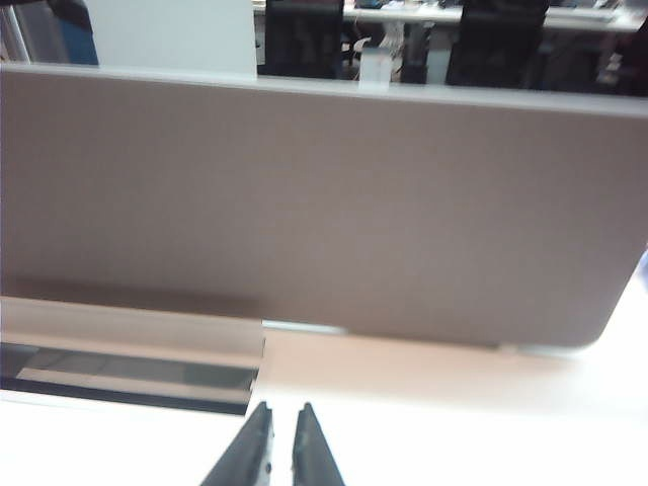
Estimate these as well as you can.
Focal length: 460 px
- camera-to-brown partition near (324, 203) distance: 50.6 cm
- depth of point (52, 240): 56.2 cm
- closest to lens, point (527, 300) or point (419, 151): point (419, 151)
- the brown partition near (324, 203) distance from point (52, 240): 33.8 cm
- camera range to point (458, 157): 46.3 cm
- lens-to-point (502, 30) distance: 250.9 cm
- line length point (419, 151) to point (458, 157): 3.9 cm
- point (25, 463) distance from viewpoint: 48.0 cm
